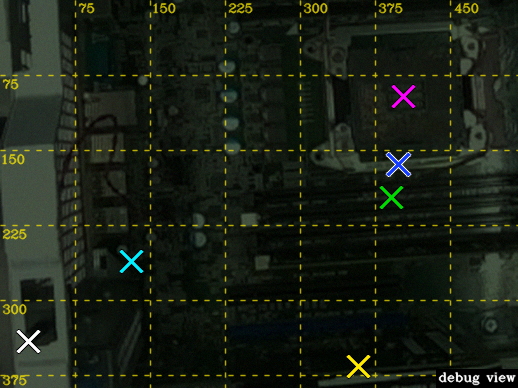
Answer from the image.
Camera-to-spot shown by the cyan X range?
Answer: I'd say 0.357 meters.
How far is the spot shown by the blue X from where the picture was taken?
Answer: I'd estimate 0.361 meters.
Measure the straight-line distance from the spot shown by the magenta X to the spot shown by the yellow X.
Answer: Straight line: 0.140 meters.
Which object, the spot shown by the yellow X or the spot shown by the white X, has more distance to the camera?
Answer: I think the spot shown by the yellow X.
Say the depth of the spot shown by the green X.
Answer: It's about 0.362 meters away.
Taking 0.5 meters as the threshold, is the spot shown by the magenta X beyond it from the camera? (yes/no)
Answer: no
